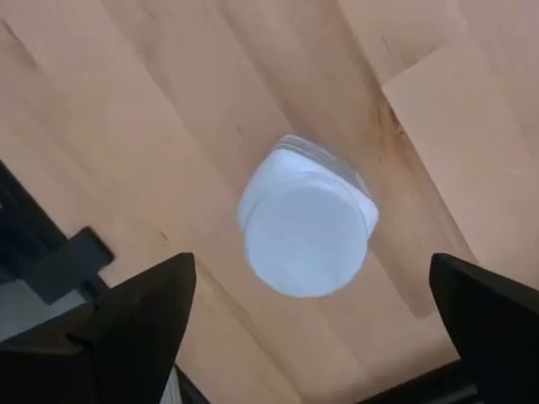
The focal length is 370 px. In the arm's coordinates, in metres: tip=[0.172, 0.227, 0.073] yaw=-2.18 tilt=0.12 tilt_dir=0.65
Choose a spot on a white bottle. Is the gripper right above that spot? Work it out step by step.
White bottle: at (305, 209)
Going straight down, the gripper lands at: (316, 265)
Offset right in the picture ≈ -0.003 m
Offset up in the picture ≈ 0.017 m
Picture right, in the arm's axes = (cos(yaw), sin(yaw)) = (cos(-2.18), sin(-2.18)) = (-0.572, -0.820)
Picture up, in the arm's axes = (-sin(yaw), cos(yaw)) = (0.820, -0.572)
Move = offset right × picture right + offset up × picture up = -0.003 × (-0.572, -0.820) + 0.017 × (0.820, -0.572) = (0.016, -0.007) m
Target = tip + move = (0.172, 0.227) + (0.016, -0.007) = (0.188, 0.220) m
Distance to move = √(0.016² + (-0.007)²) = 0.017 m
Lined up (within 0.02 m)? 0.017 < 0.02, so yes
